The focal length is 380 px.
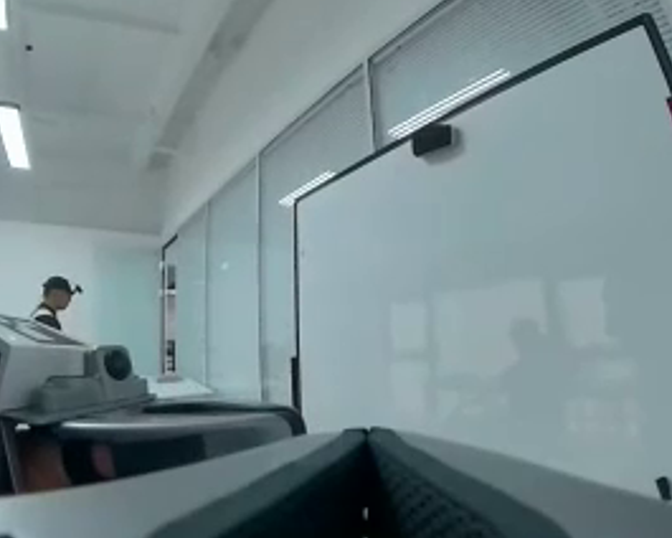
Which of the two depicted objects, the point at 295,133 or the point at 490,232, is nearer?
the point at 490,232

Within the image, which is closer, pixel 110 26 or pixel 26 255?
pixel 110 26

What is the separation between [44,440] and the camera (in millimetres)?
146

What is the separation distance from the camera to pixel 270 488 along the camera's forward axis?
0.073 m

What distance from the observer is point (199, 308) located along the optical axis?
382.2 cm

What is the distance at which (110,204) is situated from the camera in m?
5.061

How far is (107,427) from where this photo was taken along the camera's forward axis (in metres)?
0.143

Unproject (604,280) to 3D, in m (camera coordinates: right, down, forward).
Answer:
(0.461, 0.026, 0.572)

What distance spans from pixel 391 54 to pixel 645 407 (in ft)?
5.395

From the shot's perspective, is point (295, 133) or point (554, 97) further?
point (295, 133)

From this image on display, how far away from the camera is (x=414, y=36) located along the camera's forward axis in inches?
57.14

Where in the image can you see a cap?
(59,285)

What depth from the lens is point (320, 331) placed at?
130.9cm

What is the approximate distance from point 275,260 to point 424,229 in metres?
1.646

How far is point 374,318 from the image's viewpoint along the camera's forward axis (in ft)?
3.551

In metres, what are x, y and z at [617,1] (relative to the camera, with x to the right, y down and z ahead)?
(0.792, -0.752, 0.773)

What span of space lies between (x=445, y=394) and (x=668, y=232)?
578 mm

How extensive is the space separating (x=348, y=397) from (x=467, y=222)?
660 mm
